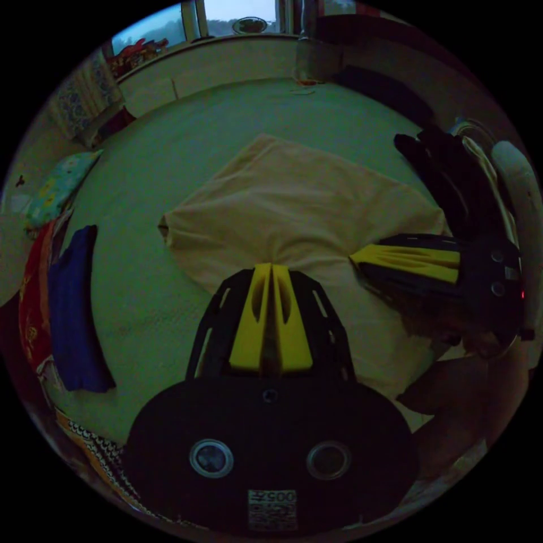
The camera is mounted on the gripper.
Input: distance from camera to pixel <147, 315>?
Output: Approximately 26.2 centimeters.
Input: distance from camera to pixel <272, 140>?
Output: Approximately 37.9 centimeters.
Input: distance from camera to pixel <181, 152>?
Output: Approximately 39.8 centimeters.
